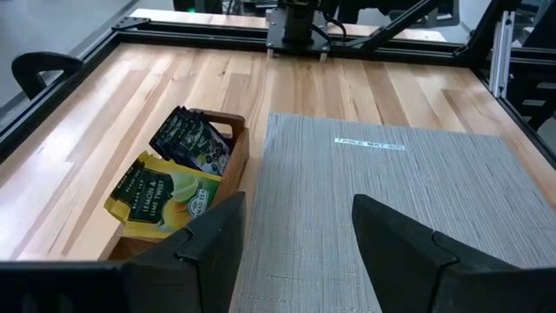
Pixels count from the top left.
How much approach distance remains between the fingertips and the dark sachet located at (x=189, y=137)? Measure in millimeters. No need to be exact. Around 197 millimetres.
How much approach distance remains between the fingertips and the yellow sachet located at (x=161, y=193)? Measure in millimeters. No need to be exact. Around 121 millimetres.
Sideways, where's the dark sachet located at (x=189, y=137) compared to the fingertips? Measure in millimeters. No need to be exact. 109 millimetres to the left.
teleop check: sideways distance from claw to the yellow sachet located at (x=161, y=193)? Measure in millimeters. No need to be exact. 114 millimetres to the left.
